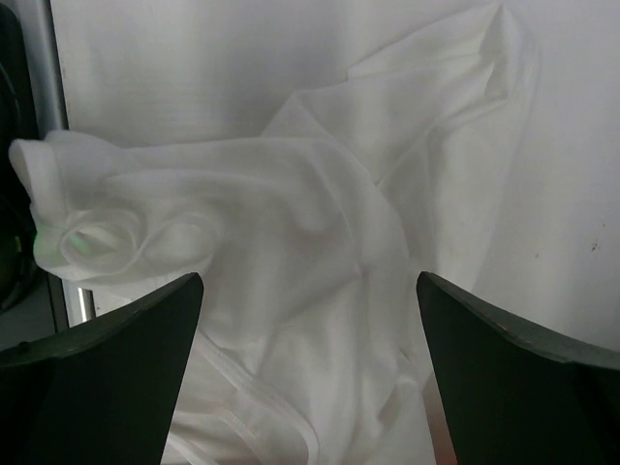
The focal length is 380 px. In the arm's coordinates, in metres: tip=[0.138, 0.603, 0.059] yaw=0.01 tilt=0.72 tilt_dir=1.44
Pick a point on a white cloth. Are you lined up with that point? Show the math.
White cloth: at (308, 223)
Where the gripper would land if it went straight down: (303, 270)
Gap right in the image ~ 0.003 m
Gap up in the image ~ 0.020 m
Image right, in the arm's axes = (cos(yaw), sin(yaw)) = (cos(0.01), sin(0.01)) = (1.000, 0.010)
Image up, in the arm's axes = (-sin(yaw), cos(yaw)) = (-0.010, 1.000)
Move = gap right * image right + gap up * image up = 0.003 * (1.000, 0.010) + 0.020 * (-0.010, 1.000) = (0.003, 0.020) m
New position = tip + move = (0.138, 0.603) + (0.003, 0.020) = (0.141, 0.623) m
Distance to move = sqrt(0.003**2 + 0.020**2) = 0.02022 m
Lined up (within 0.02 m)? 0.02022 >= 0.02, so no
